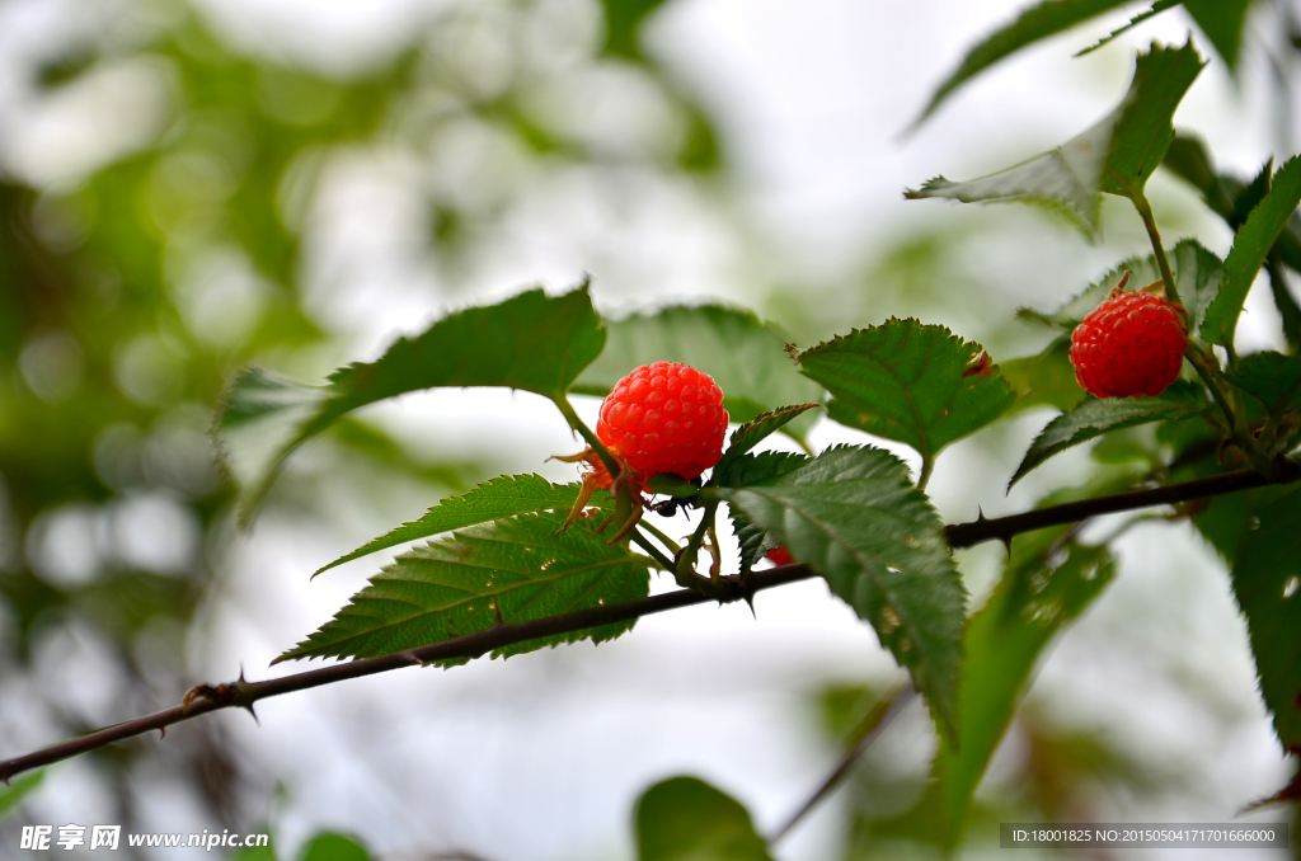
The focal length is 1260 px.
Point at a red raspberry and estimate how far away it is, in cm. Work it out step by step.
Position in the image: (663, 420)
Opposite edges: (597, 422), (726, 422)
Span in the image = 726 - 597 = 129 px
Actual span: about 1.5 cm
Depth = focal length * actual span / span in the image = 1260 * 1.5 / 129 = 14.7 cm
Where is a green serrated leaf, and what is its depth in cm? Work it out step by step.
Position in the image: (418, 363)
Opposite edges: (219, 441), (597, 316)
Span in the image = sqrt((597 - 219)^2 + (441 - 316)^2) = 398 px
Actual span: about 4.3 cm
Depth = focal length * actual span / span in the image = 1260 * 4.3 / 398 = 13.6 cm
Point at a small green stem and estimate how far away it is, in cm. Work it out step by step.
Position in the image: (1155, 244)
Opposite edges: (1136, 189), (1180, 305)
Span in the image = sqrt((1180 - 1136)^2 + (305 - 189)^2) = 124 px
Actual span: about 1.4 cm
Depth = focal length * actual span / span in the image = 1260 * 1.4 / 124 = 14.2 cm
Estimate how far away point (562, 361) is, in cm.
14.7
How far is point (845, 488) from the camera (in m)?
0.134
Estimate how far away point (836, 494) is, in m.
0.133
